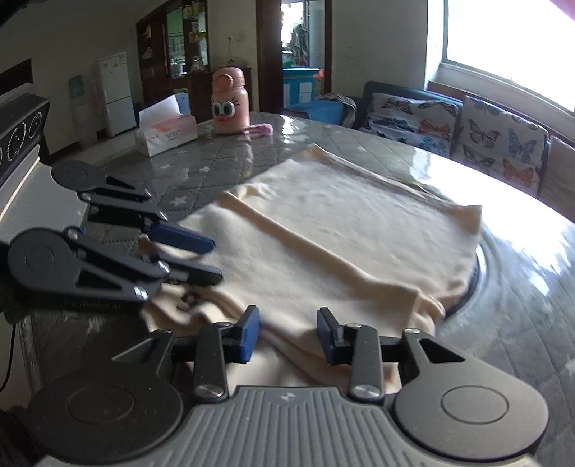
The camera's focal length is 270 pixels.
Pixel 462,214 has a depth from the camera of 11.3 in.
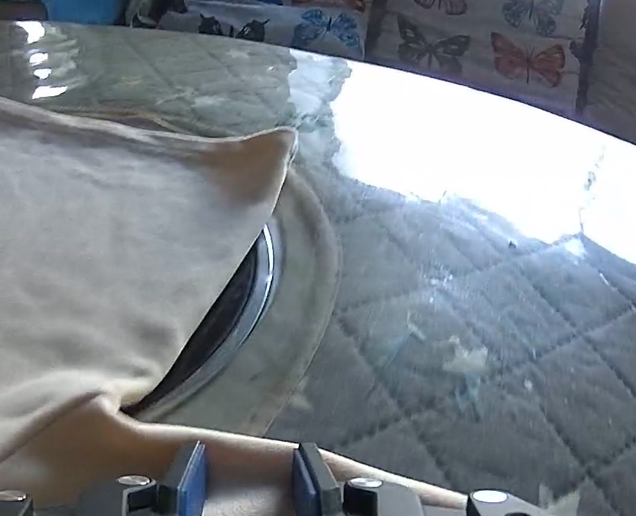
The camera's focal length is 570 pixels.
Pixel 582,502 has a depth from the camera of 6.9 in.
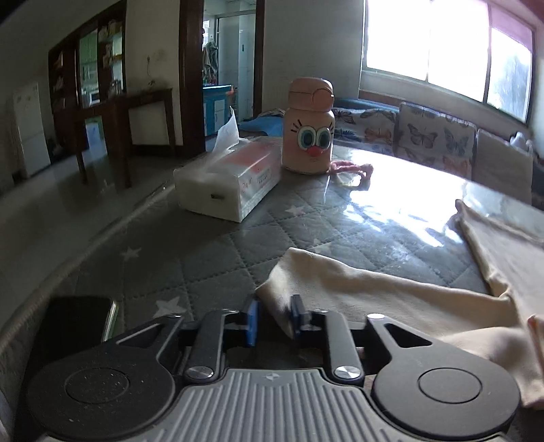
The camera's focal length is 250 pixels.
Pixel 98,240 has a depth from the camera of 9.0 in.
